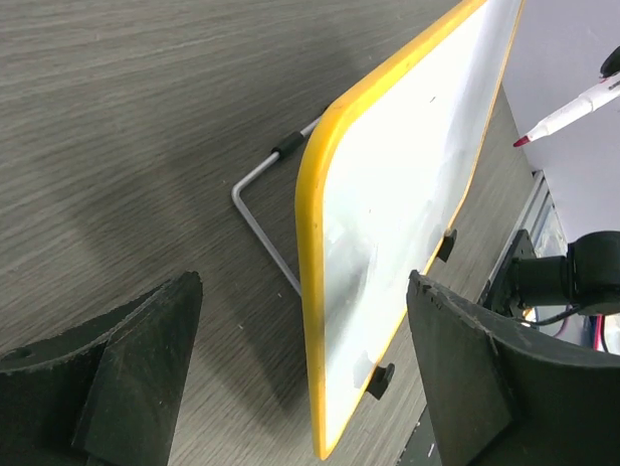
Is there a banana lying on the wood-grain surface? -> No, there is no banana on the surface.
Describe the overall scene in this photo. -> Two dark gripper fingers reach in from the bottom edge over a brown wood-grain surface. Between them is a white board with a yellow-orange rim, tilted up with a bent metal rod behind it. At the right are a white marker with a red tip and some black equipment.
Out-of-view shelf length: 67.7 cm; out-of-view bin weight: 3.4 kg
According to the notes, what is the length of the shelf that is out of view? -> The out-of-view shelf is 67.7 cm long.
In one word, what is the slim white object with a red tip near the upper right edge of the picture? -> Marker
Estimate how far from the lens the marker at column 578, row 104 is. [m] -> 0.180
